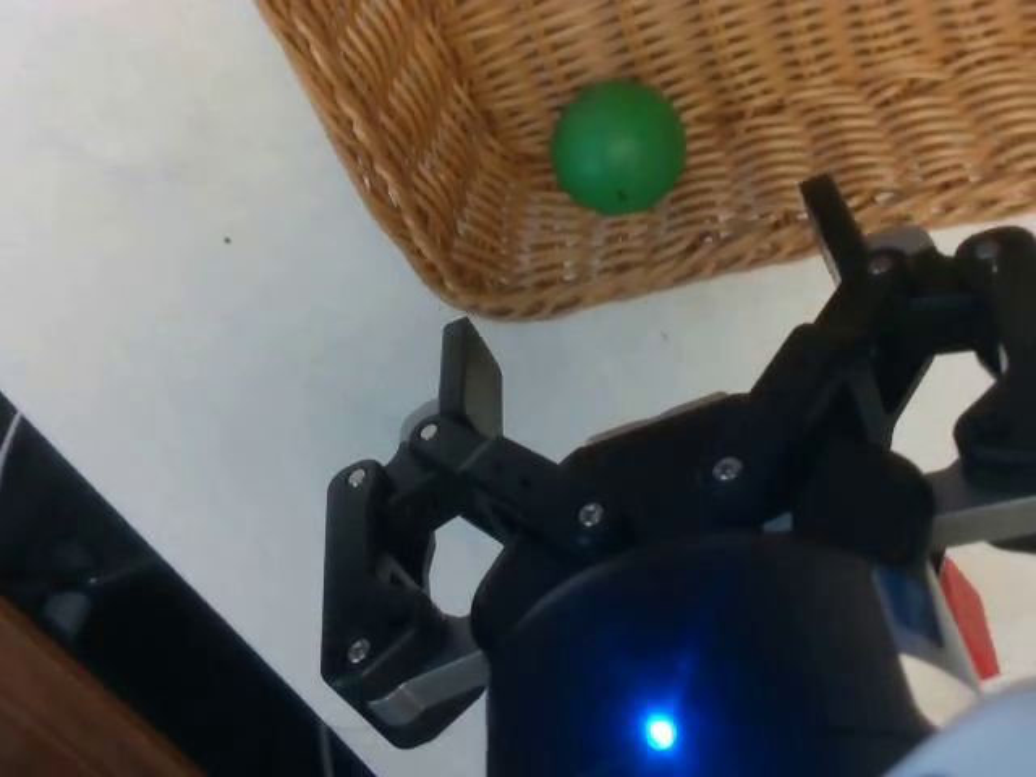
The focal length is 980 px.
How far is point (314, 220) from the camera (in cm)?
40.3
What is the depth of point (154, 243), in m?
0.42
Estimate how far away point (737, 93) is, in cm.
33.2
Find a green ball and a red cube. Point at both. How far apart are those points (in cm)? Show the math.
Green ball: at (617, 146), depth ≈ 30.8 cm
Red cube: at (972, 607), depth ≈ 49.7 cm
Difference across the image ≈ 26.7 cm
Depth difference = 49.7 - 30.8 = 18.9 cm
Distance = sqrt(difference across the image^2 + depth difference^2) = sqrt(26.7^2 + 18.9^2) = 32.7 cm
